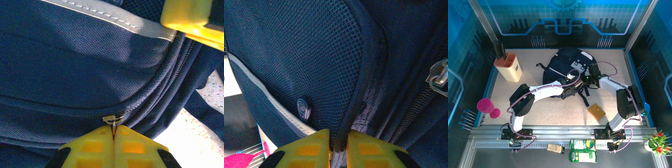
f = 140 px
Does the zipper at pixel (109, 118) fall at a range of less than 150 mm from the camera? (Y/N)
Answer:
Y
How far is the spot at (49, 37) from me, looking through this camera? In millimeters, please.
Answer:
about 72 mm
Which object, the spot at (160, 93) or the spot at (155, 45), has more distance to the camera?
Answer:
the spot at (160, 93)
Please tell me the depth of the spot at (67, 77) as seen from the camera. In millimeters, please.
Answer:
about 78 mm
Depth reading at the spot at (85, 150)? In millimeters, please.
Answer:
about 69 mm
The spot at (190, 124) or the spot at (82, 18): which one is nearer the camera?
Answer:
the spot at (82, 18)
